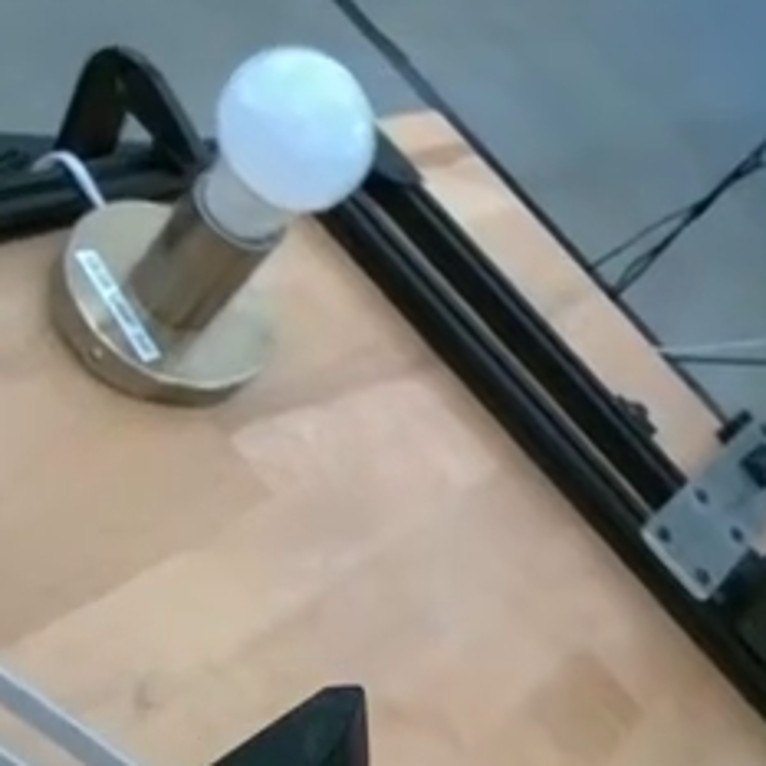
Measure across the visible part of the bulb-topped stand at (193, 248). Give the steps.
Actual span ≈ 15.8 cm
Edges: (118, 389), (303, 47)
Apparent span = √((303 - 118)² + (389 - 47)²) = 389 px
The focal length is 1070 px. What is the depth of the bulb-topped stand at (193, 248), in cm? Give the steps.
Distance from the camera = focal length × actual span / apparent span = 1070 × 15.8 / 389 = 43.5 cm
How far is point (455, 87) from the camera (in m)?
2.62
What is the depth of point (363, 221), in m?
0.59
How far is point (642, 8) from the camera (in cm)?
366.7
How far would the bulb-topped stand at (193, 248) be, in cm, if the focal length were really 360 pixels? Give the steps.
Distance from the camera = focal length × actual span / apparent span = 360 × 15.8 / 389 = 14.6 cm
